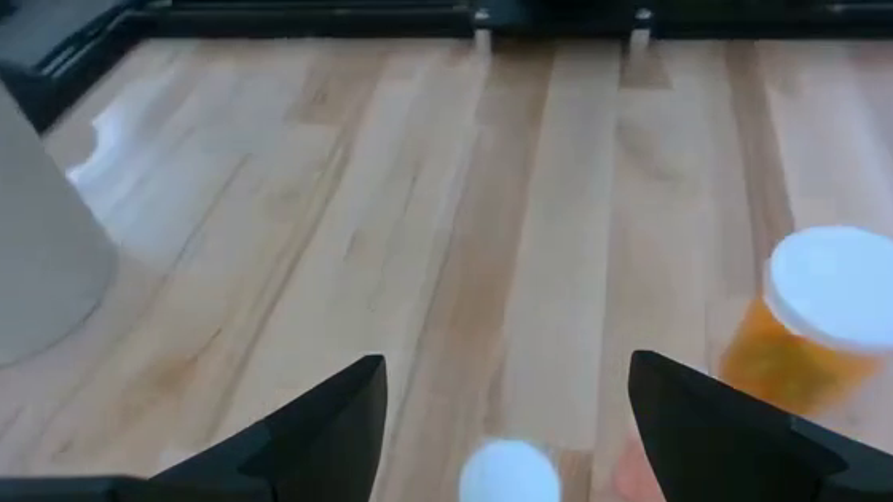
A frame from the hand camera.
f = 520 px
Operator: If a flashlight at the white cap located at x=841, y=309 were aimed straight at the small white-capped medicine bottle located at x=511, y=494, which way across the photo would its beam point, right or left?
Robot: left
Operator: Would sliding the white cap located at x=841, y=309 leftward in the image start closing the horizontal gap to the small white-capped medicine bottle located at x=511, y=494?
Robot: yes
